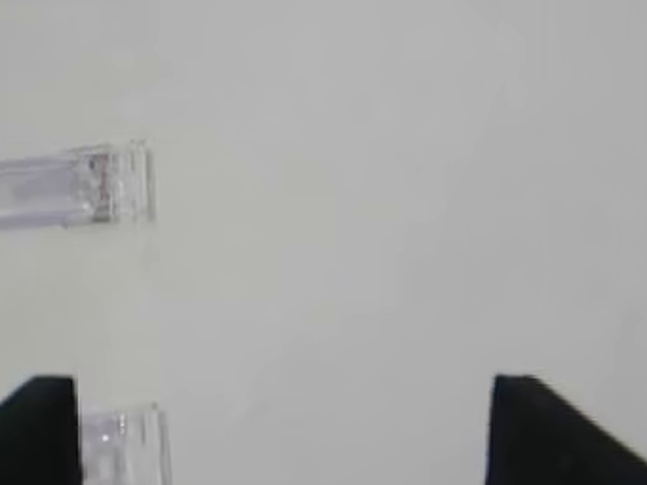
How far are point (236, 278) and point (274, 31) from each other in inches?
5.71

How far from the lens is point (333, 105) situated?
431mm

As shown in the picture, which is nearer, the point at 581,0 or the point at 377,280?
the point at 377,280

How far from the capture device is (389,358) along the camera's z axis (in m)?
0.357

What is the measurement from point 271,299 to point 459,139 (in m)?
0.120

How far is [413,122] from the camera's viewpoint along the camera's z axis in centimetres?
42.7

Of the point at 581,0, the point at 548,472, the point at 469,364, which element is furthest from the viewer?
the point at 581,0

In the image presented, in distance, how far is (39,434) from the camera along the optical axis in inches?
3.96

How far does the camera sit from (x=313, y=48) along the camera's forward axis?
45.1 cm

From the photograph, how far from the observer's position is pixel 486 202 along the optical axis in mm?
403

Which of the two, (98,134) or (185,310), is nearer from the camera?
(185,310)

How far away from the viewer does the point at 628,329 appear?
0.371 m

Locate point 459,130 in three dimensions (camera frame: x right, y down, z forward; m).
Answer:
(0.062, -0.051, 0.425)

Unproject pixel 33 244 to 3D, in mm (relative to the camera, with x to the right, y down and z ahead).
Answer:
(-119, 1, 378)

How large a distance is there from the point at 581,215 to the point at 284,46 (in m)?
0.161

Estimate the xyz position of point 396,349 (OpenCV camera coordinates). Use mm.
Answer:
(28, 41, 360)

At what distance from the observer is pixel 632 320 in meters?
0.374

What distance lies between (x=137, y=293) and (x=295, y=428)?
8.5 centimetres

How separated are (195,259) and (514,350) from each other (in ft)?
0.433

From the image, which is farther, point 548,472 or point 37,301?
point 37,301

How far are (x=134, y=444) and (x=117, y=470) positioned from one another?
1.1cm

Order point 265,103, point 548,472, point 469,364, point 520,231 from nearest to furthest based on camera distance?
1. point 548,472
2. point 469,364
3. point 520,231
4. point 265,103

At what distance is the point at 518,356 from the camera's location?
1.185 feet
